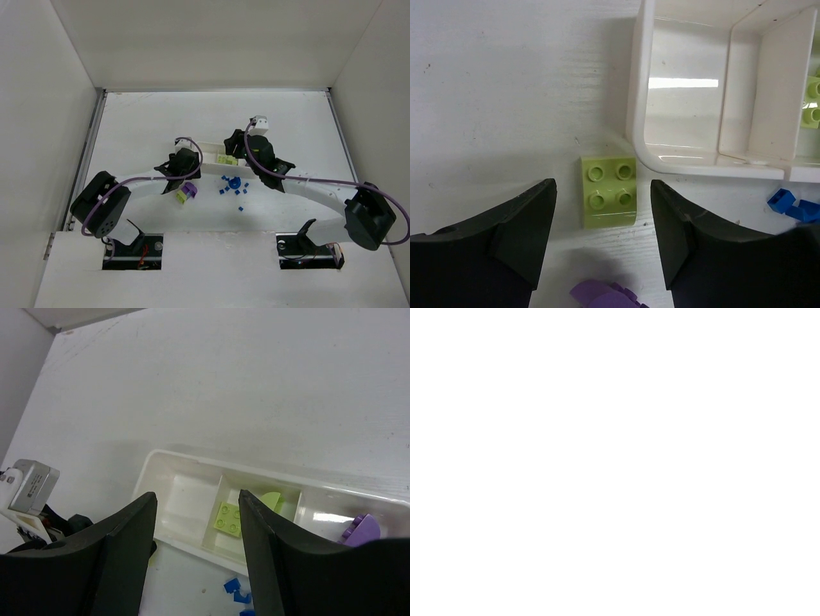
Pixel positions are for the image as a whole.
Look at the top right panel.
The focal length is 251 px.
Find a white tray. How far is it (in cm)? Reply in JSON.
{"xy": [635, 96], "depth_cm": 10.6}
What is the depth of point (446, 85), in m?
0.141
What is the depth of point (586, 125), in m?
0.157
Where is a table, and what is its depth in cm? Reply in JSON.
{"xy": [506, 77], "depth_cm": 14.6}
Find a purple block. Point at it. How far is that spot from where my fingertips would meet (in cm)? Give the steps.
Where the fingertips would meet: pixel (606, 184), depth ≈ 14.9 cm
Purple block: pixel (602, 295), depth ≈ 13.7 cm
Forward = object depth − fingertip depth = 13.7 − 14.9 = -1.2 cm
Right of the fingertips ≈ -0.2 cm
Down from the fingertips ≈ 6.0 cm
Total distance = √(forward² + right² + down²) = √((-1.2)² + (-0.2)² + 6.0²) = 6.1 cm
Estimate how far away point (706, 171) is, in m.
0.110
